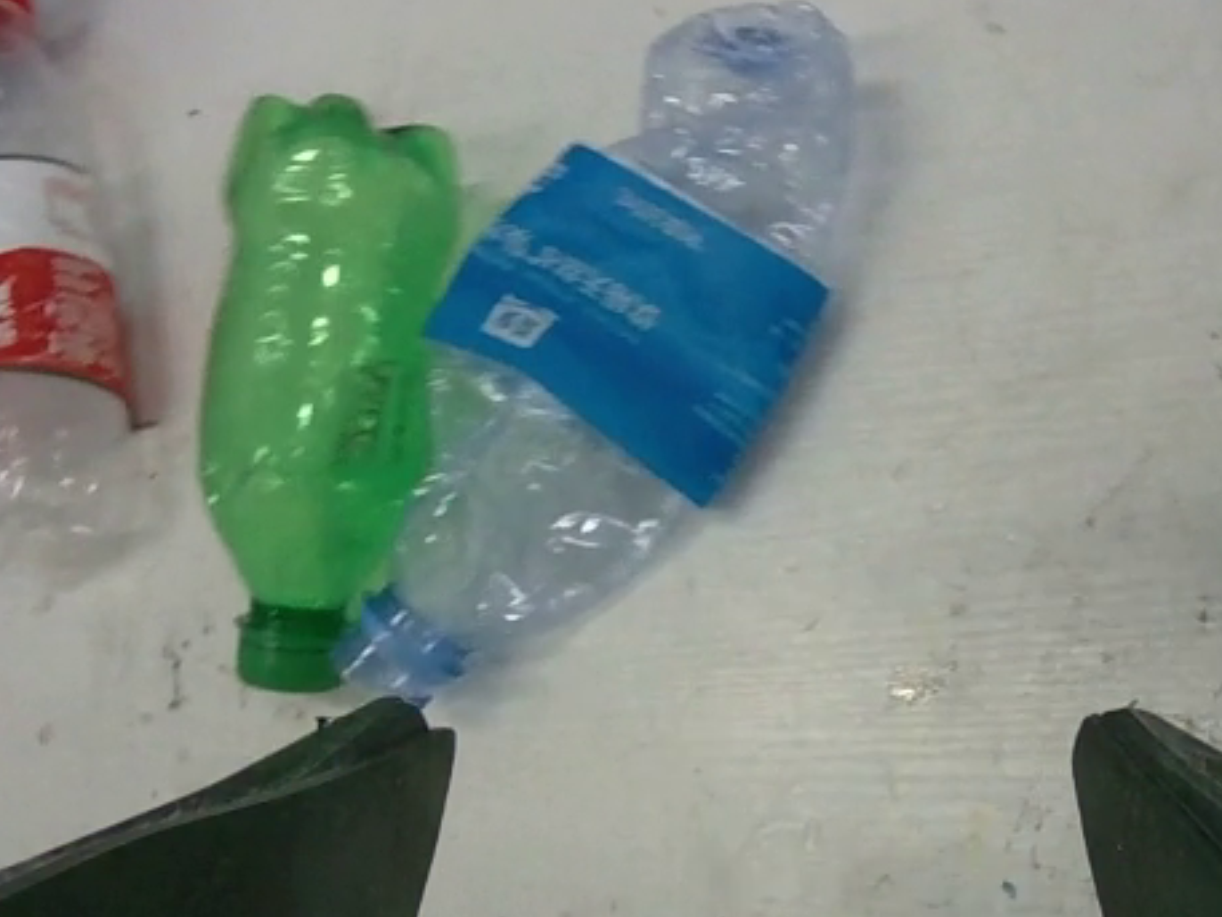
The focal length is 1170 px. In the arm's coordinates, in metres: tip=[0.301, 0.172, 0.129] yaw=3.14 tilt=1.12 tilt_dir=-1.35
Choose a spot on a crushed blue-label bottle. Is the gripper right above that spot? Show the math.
Crushed blue-label bottle: pixel (619, 292)
Going straight down, the gripper lands at: (996, 766)
Error right in the image ≈ -0.081 m
Error up in the image ≈ 0.115 m
Image right, in the arm's axes = (cos(yaw), sin(yaw)) = (cos(3.14), sin(3.14)) = (-1.000, 0.002)
Image up, in the arm's axes = (-sin(yaw), cos(yaw)) = (-0.002, -1.000)
Move = error right × image right + error up × image up = -0.081 × (-1.000, 0.002) + 0.115 × (-0.002, -1.000) = (0.081, -0.115) m
Goal = tip + move = (0.301, 0.172) + (0.081, -0.115) = (0.382, 0.057) m
Distance to move = √(0.081² + (-0.115)²) = 0.141 m
Lined up (within 0.02 m)? 0.141 ≥ 0.02, so no
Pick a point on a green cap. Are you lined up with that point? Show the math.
Green cap: pixel (290, 637)
Going straight down, the gripper lands at: (996, 766)
Error right in the image ≈ -0.189 m
Error up in the image ≈ 0.037 m
Image right, in the arm's axes = (cos(yaw), sin(yaw)) = (cos(3.14), sin(3.14)) = (-1.000, 0.002)
Image up, in the arm's axes = (-sin(yaw), cos(yaw)) = (-0.002, -1.000)
Move = error right × image right + error up × image up = -0.189 × (-1.000, 0.002) + 0.037 × (-0.002, -1.000) = (0.189, -0.037) m
Goal = tip + move = (0.301, 0.172) + (0.189, -0.037) = (0.490, 0.135) m
Distance to move = √(0.189² + (-0.037)²) = 0.193 m
Lined up (within 0.02 m)? 0.193 ≥ 0.02, so no
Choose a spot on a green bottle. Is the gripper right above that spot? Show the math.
Green bottle: pixel (335, 191)
Going straight down, the gripper lands at: (996, 766)
Error right in the image ≈ -0.153 m
Error up in the image ≈ 0.147 m
Image right, in the arm's axes = (cos(yaw), sin(yaw)) = (cos(3.14), sin(3.14)) = (-1.000, 0.002)
Image up, in the arm's axes = (-sin(yaw), cos(yaw)) = (-0.002, -1.000)
Move = error right × image right + error up × image up = -0.153 × (-1.000, 0.002) + 0.147 × (-0.002, -1.000) = (0.153, -0.147) m
Goal = tip + move = (0.301, 0.172) + (0.153, -0.147) = (0.454, 0.025) m
Distance to move = √(0.153² + (-0.147)²) = 0.212 m
Lined up (within 0.02 m)? 0.212 ≥ 0.02, so no
